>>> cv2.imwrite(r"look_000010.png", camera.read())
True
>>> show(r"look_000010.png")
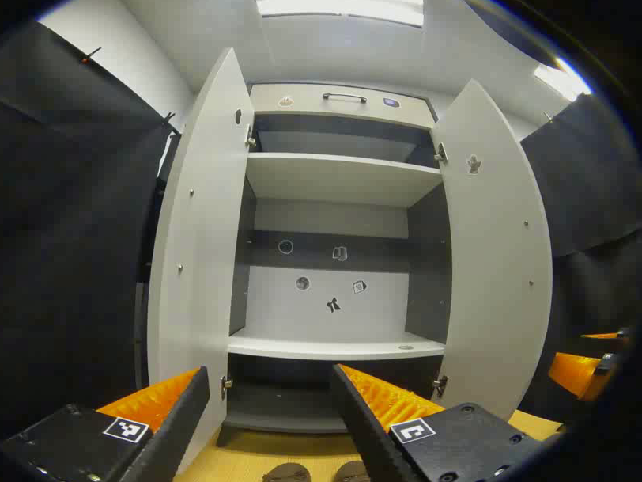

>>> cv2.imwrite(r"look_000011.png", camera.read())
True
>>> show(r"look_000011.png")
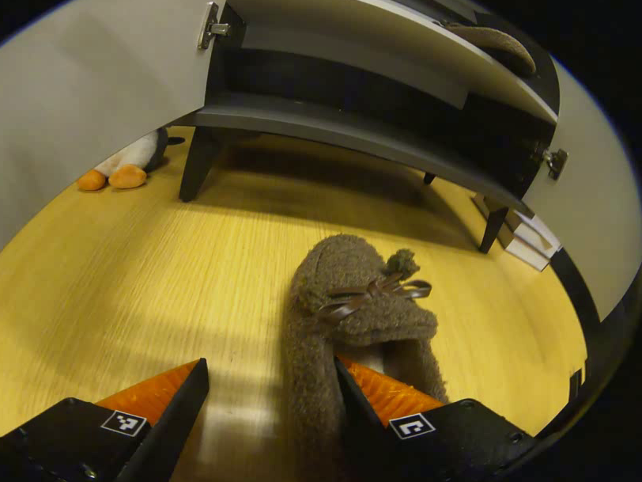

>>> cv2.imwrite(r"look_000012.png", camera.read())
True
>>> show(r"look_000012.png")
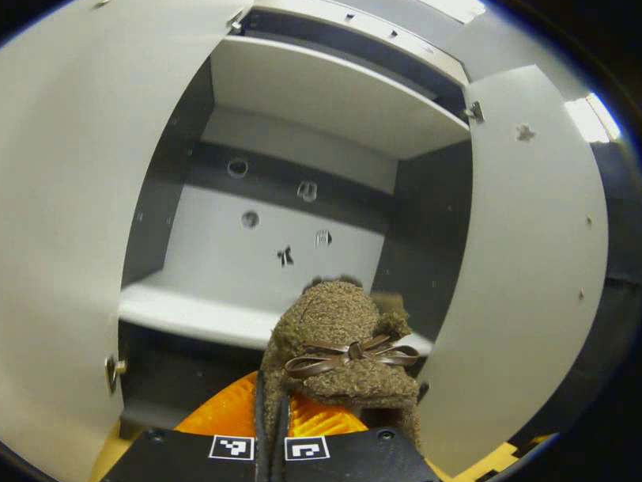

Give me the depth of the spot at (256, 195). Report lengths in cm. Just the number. 51.2
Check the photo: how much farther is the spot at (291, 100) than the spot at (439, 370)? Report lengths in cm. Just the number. 10.7
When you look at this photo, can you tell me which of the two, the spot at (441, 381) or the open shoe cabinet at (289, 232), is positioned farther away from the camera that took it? open shoe cabinet at (289, 232)
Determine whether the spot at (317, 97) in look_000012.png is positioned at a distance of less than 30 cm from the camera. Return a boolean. false
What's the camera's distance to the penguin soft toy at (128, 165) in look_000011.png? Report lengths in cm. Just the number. 25.9
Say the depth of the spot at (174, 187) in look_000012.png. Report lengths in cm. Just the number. 38.6
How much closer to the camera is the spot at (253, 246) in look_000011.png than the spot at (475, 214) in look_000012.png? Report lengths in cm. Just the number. 12.8
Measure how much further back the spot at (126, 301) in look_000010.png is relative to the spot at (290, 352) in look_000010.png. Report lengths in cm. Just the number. 43.5
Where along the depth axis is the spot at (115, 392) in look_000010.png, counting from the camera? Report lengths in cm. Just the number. 64.2
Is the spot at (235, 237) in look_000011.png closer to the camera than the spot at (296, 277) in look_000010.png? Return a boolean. true
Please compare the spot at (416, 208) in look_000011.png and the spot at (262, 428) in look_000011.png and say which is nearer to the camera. spot at (262, 428) in look_000011.png
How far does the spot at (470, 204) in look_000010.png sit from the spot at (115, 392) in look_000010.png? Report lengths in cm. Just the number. 148.3
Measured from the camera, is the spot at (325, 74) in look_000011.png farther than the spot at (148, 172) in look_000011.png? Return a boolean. true
